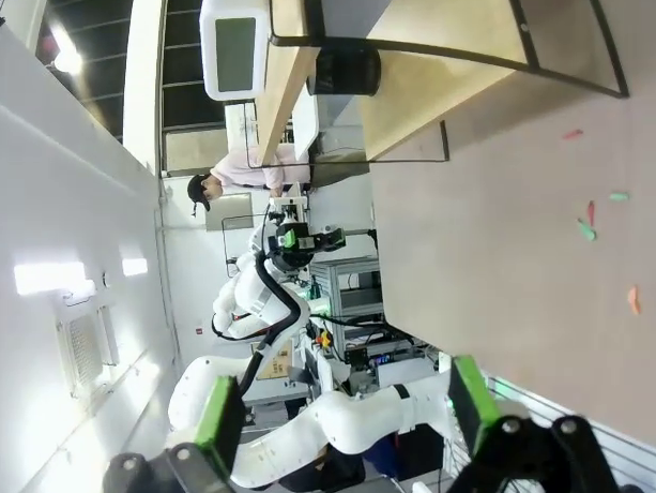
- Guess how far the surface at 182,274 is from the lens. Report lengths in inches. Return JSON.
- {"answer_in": 224.5}
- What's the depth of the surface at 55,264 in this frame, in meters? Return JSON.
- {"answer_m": 2.222}
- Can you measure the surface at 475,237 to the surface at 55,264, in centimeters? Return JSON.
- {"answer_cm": 269.1}
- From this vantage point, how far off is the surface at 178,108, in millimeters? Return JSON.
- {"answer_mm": 4854}
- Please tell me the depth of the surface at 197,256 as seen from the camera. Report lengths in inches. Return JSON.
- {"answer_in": 224.3}
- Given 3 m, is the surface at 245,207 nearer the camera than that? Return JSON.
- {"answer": false}
